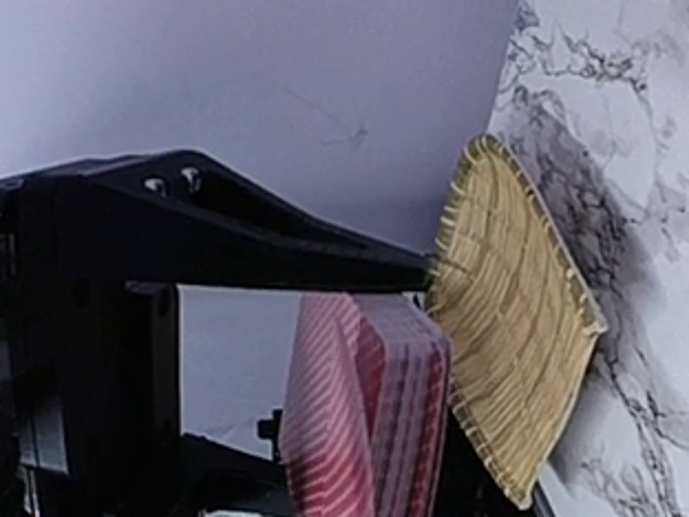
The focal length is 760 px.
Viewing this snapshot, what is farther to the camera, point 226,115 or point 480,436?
point 226,115

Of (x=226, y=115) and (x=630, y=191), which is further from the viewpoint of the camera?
(x=226, y=115)

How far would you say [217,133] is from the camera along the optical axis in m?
0.577

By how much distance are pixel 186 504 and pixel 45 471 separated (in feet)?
0.151

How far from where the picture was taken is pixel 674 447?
30.5 cm

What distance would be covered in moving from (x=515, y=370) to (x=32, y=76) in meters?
0.399

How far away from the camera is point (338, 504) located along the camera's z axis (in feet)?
0.472

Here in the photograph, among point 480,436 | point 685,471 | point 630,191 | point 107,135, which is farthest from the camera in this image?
point 107,135

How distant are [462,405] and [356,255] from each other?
0.332 metres

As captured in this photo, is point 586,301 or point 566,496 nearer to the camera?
point 586,301

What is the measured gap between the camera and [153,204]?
15.1cm

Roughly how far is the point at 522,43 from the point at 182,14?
240 millimetres

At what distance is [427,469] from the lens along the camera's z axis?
0.132 metres

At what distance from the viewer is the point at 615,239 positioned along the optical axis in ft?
1.220

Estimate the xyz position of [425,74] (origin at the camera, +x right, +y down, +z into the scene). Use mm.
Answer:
(62, -143, 577)

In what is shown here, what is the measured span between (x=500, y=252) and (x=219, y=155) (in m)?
0.234

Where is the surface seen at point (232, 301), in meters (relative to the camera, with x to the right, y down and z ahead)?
(-0.099, 0.038, 0.673)

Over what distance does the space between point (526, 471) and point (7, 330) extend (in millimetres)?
300

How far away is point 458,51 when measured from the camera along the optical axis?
1.870 ft

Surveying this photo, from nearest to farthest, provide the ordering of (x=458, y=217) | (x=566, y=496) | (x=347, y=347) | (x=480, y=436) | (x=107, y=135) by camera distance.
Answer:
(x=347, y=347)
(x=566, y=496)
(x=480, y=436)
(x=458, y=217)
(x=107, y=135)

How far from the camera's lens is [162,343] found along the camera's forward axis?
8.15 inches

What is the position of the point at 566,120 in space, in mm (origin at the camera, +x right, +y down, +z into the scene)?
(130, -82, 431)

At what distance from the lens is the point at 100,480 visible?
0.183 metres
